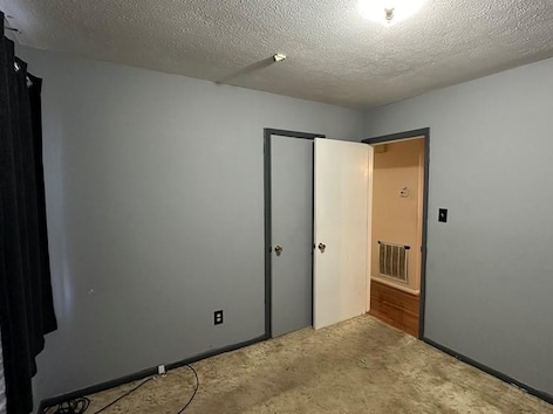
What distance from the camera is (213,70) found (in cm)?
233

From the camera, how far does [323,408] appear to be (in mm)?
2006

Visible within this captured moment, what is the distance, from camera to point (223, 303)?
2725 millimetres

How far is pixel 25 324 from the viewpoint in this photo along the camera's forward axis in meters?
1.25

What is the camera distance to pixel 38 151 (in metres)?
1.93

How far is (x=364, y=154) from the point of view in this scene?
3345mm

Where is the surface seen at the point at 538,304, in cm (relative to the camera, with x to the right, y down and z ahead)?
(189, 70, 199)

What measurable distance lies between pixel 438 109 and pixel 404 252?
222 centimetres

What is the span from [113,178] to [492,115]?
293 centimetres

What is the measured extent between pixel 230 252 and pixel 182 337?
0.79 metres

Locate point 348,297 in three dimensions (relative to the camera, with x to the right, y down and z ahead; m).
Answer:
(0.84, 1.03, 3.34)

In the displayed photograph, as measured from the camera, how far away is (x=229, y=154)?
2.68m

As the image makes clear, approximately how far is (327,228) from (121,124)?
204 centimetres

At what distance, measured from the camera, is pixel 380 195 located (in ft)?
15.0

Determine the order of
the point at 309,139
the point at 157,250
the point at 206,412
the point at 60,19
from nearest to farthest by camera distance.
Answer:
the point at 60,19 < the point at 206,412 < the point at 157,250 < the point at 309,139

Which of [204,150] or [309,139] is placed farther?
[309,139]

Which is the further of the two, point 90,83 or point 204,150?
point 204,150

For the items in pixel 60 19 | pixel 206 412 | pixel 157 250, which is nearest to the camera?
pixel 60 19

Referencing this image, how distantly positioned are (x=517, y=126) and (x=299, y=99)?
187 centimetres

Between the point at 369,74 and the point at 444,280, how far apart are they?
193cm

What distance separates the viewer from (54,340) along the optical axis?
7.14 feet

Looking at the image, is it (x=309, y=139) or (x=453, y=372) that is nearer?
(x=453, y=372)

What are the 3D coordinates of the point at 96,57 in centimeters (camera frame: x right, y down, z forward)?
(-121, -102, 216)
